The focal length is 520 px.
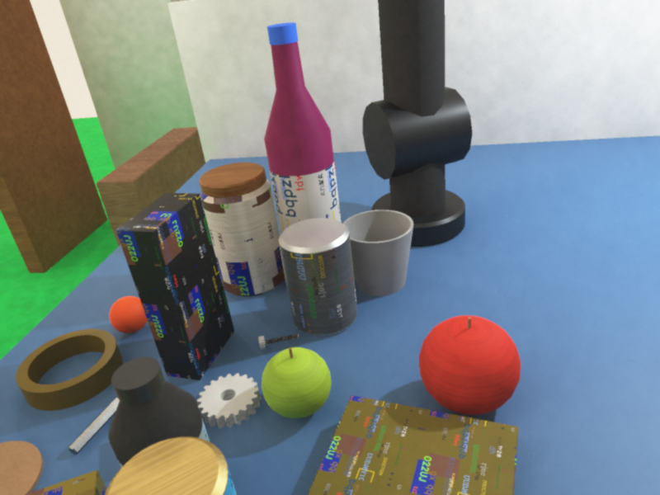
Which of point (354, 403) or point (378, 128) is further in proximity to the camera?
point (378, 128)

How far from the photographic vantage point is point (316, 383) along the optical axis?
440mm

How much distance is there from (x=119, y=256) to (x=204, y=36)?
494 mm

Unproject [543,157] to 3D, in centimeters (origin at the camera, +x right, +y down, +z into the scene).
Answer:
(38.6, -16.4, 94.0)

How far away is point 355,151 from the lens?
1084 millimetres

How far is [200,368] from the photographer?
52.2 cm

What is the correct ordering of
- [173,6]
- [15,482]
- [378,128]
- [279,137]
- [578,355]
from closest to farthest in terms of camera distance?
[15,482], [578,355], [279,137], [378,128], [173,6]

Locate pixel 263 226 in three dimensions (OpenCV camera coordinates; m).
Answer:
(-0.078, -0.025, 0.607)

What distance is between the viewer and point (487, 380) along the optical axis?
404 mm

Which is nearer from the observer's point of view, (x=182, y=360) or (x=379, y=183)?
(x=182, y=360)

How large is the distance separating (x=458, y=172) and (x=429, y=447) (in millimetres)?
620

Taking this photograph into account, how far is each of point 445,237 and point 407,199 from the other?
73 mm

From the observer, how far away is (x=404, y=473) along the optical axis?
37.4 centimetres

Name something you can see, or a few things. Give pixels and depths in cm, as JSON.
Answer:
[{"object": "bottle", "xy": [298, 139], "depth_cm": 55.5}, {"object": "can", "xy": [319, 275], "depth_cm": 52.1}]

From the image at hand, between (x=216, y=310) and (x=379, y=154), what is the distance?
0.30m

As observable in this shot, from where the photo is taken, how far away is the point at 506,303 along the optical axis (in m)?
0.58

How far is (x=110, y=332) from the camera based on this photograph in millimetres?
613

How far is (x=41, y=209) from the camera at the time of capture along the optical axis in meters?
2.44
